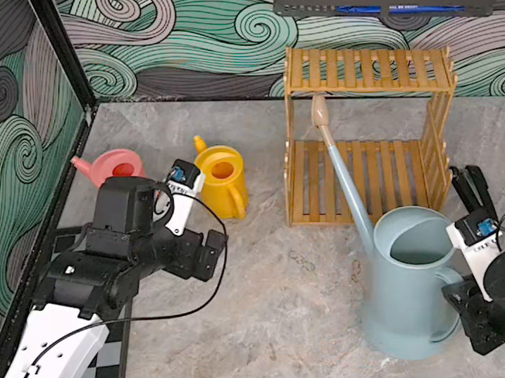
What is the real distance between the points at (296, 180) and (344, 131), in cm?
19.2
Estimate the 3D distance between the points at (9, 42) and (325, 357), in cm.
81.0
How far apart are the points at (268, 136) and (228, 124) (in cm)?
10.9
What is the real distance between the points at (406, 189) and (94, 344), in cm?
70.4
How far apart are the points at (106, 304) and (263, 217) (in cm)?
53.7
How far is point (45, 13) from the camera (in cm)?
106.1
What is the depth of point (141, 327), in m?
0.886
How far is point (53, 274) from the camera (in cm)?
50.7
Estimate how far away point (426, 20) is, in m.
1.115
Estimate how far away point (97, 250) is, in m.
0.560
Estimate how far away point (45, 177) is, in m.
1.091
